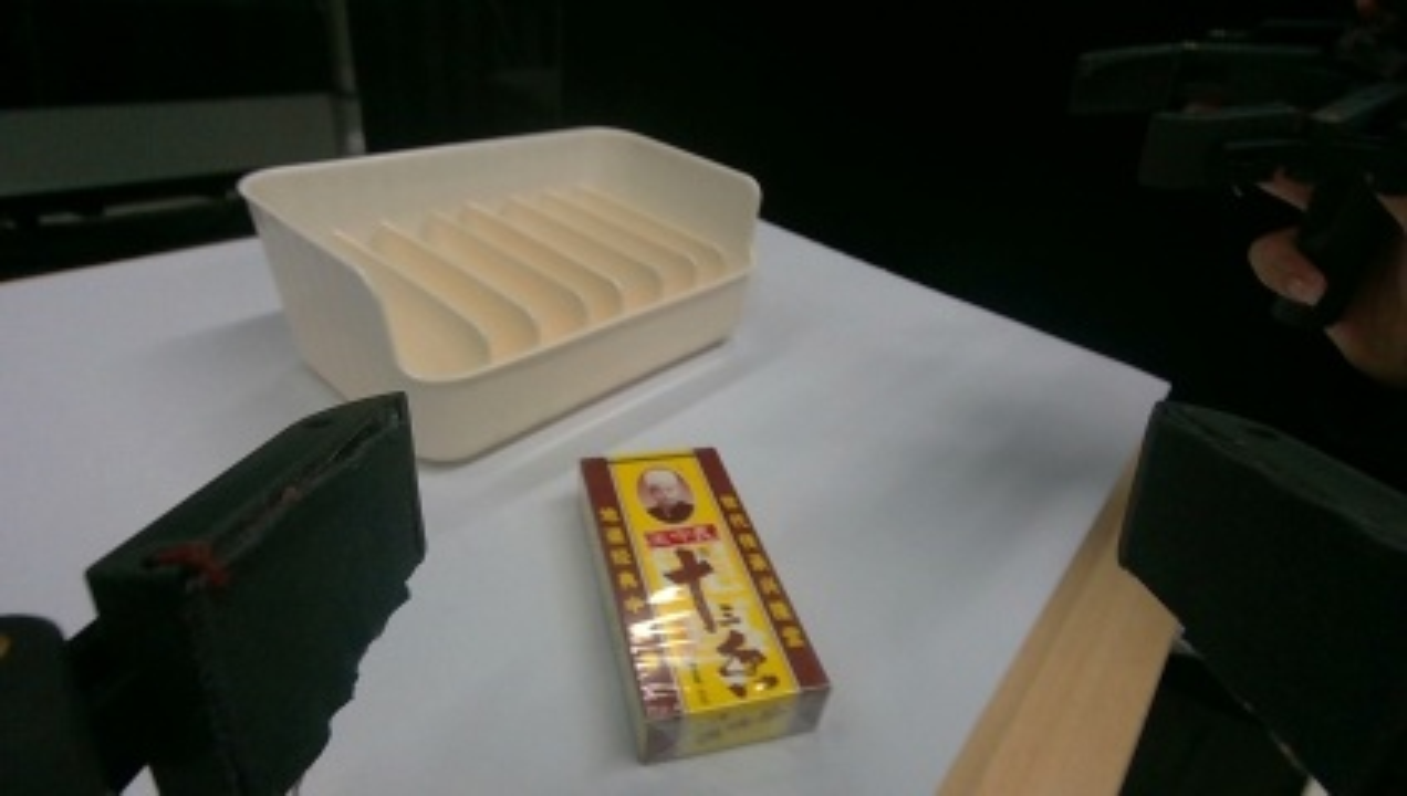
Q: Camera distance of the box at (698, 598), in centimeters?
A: 24.1 centimeters
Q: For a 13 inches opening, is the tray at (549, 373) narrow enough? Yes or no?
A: Yes
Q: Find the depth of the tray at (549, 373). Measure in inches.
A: 12.4 inches
